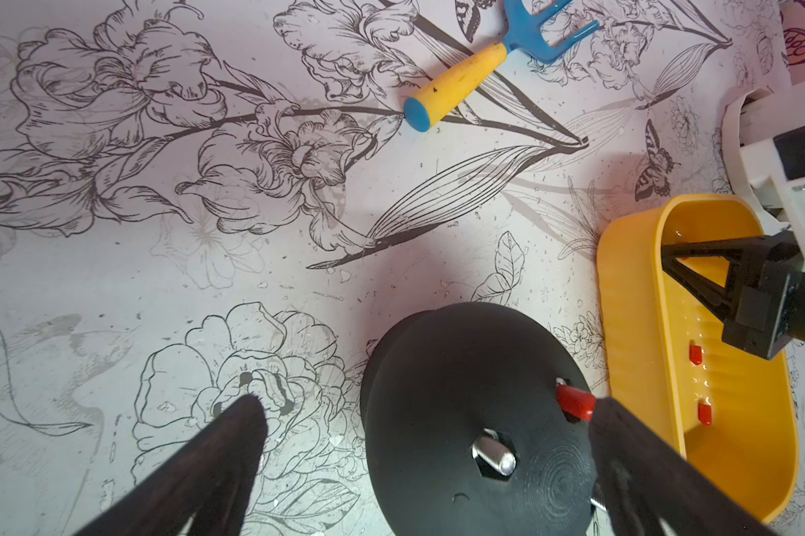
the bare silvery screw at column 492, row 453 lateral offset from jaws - 2.3 centimeters right
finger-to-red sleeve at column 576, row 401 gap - 7.6 centimeters
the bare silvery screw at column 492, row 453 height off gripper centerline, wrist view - 4.2 centimeters down
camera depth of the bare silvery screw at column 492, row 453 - 12.8 centimeters
